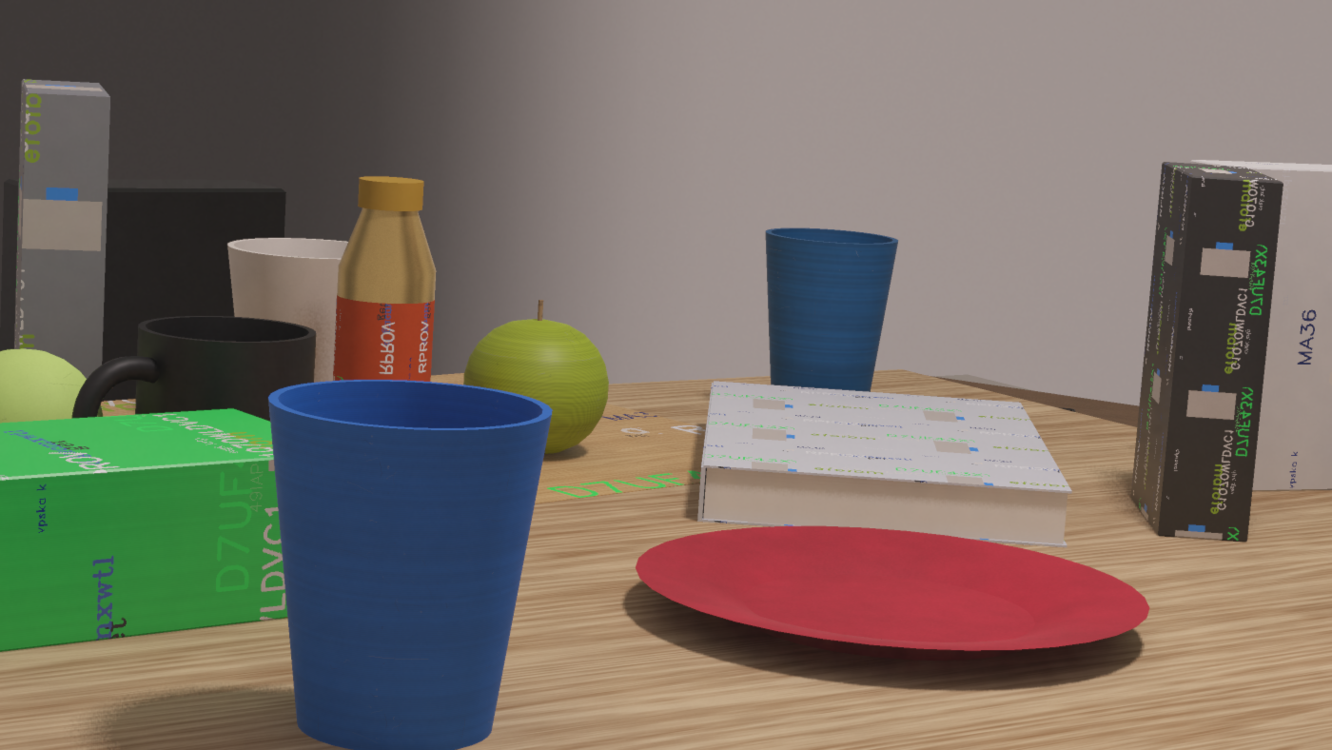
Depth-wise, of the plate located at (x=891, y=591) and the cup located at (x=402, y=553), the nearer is the cup.
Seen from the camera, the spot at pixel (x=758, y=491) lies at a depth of 1.18 m.
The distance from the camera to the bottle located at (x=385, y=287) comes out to 1.22 m.
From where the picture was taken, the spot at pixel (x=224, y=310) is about 3.00 m away.
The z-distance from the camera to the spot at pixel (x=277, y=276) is 1.29 m.
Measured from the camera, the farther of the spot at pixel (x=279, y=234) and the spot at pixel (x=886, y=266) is the spot at pixel (x=279, y=234).
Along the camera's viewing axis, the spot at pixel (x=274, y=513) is 0.96 m out.
